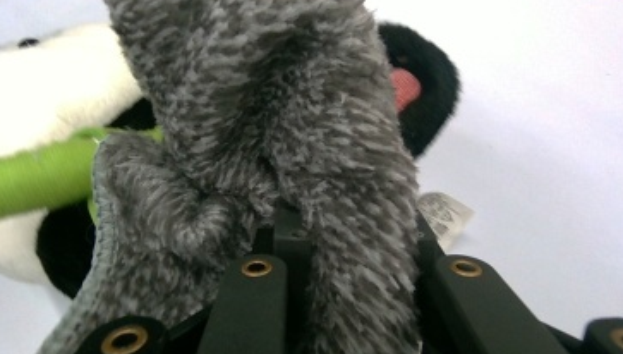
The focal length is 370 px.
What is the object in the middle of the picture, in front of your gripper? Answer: It is a piece of fluffy grey fabric.
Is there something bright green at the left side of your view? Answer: Yes, there is.
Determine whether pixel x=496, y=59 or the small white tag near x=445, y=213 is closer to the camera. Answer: small white tag near x=445, y=213
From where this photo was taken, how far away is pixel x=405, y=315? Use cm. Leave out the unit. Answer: 7.4
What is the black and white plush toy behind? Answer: The black and white plush toy is behind the fluffy grey fabric.
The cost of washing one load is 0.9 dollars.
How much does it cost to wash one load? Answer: Washing one load costs 0.9 dollars.
